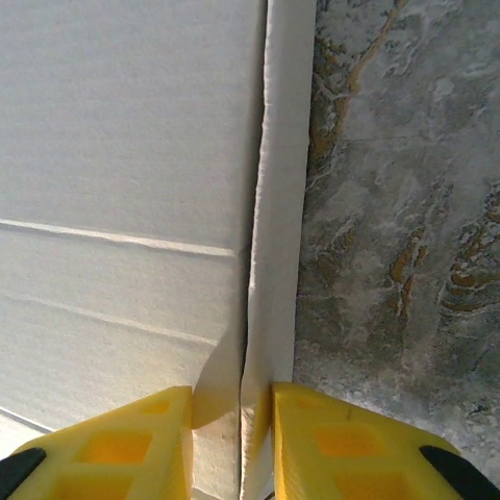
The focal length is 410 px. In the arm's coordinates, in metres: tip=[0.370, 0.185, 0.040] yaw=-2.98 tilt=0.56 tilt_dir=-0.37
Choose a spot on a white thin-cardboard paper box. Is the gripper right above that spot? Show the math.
White thin-cardboard paper box: at (100, 155)
Where the gripper would land: (233, 404)
Gap right in the image ≈ -0.034 m
Gap up in the image ≈ 0.056 m
Image right, in the arm's axes = (cos(yaw), sin(yaw)) = (cos(-2.98), sin(-2.98)) = (-0.987, -0.161)
Image up, in the arm's axes = (-sin(yaw), cos(yaw)) = (0.161, -0.987)
Move = gap right × image right + gap up × image up = -0.034 × (-0.987, -0.161) + 0.056 × (0.161, -0.987) = (0.043, -0.050) m
Target = tip + move = (0.370, 0.185) + (0.043, -0.050) = (0.413, 0.135) m
Length of the move = √(0.043² + (-0.050)²) = 0.066 m
Lined up (within 0.02 m)? 0.066 ≥ 0.02, so no
